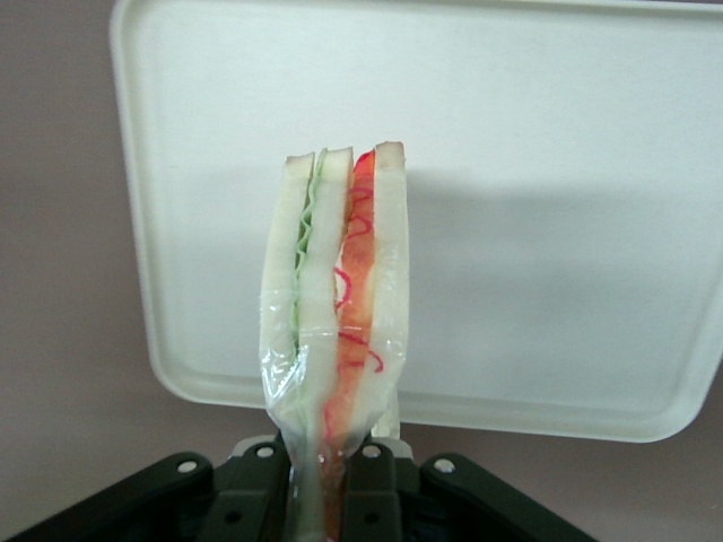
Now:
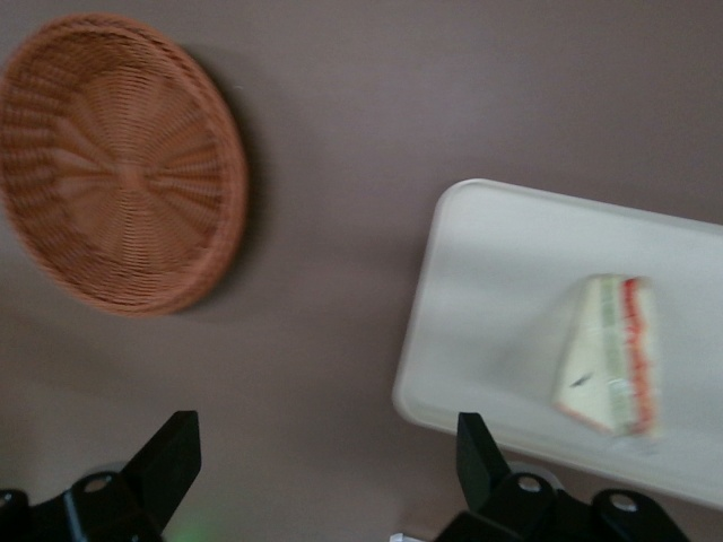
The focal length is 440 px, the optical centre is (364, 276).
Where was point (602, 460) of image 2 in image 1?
[467, 408]
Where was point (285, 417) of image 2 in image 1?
[30, 426]
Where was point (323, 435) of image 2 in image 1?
[92, 441]
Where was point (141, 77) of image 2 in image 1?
out of view
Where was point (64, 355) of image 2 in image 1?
out of view
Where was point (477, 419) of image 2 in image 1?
on the gripper
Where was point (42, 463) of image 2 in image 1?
out of view
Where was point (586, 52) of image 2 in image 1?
out of view
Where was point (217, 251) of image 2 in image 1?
out of view
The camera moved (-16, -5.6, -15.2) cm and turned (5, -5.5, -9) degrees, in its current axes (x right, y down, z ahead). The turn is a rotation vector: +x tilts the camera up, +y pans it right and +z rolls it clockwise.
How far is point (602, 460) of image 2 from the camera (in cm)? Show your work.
Same point in image 1: (467, 408)
Lens distortion: small
Corrected for the turn = (467, 408) rotated by (-5, 5.5, 9) degrees = (490, 474)
Parallax in x = 490 - 602 = -112 px
Pixels from centre = 490 - 364 = 126 px
Depth = (focal length · move right - pixels from centre · move ahead) / parallax = (440 · (-16) - 126 · (-15.2)) / (-112) = (-7040 - (-1915.2)) / (-112) = -5124.8 / (-112) = 45.8 cm
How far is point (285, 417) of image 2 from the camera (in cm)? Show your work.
Same point in image 1: (30, 426)
Lens distortion: small
Corrected for the turn = (30, 426) rotated by (-5, 5.5, 9) degrees = (63, 409)
Parallax in x = 63 - 285 = -222 px
Pixels from centre = 63 - 364 = -301 px
Depth = (focal length · move right - pixels from centre · move ahead) / parallax = (440 · (-16) - (-301) · (-15.2)) / (-222) = (-7040 - 4575.2) / (-222) = -11615.2 / (-222) = 52.3 cm
